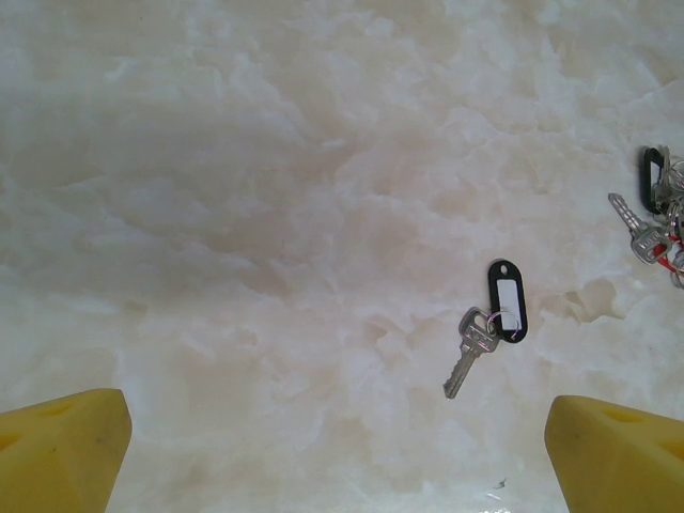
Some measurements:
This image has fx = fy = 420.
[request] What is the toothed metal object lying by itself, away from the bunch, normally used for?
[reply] Opening a lock
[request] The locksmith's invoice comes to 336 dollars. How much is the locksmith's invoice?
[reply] 336 dollars
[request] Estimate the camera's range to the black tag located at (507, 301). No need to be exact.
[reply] 25 centimeters
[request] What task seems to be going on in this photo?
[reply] A gripper seems to be getting ready to pick up a key.
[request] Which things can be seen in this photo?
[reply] A key with a black tag, a bunch of keys, a marble-patterned surface and two yellow gripper fingers are in view.
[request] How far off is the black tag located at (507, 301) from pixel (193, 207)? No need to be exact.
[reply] 18 centimeters
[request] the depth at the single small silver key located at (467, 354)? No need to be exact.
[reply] 24 centimeters
